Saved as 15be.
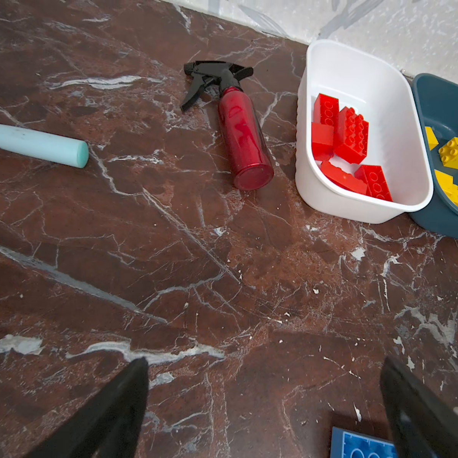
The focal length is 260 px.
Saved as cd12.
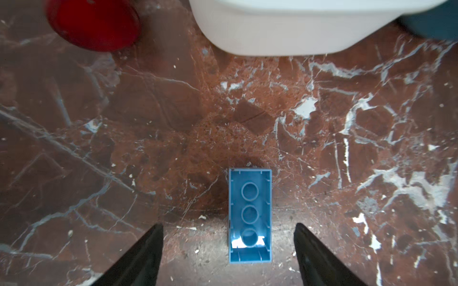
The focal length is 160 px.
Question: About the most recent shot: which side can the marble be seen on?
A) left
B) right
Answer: A

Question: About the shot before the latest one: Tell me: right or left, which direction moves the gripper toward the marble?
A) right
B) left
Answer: B

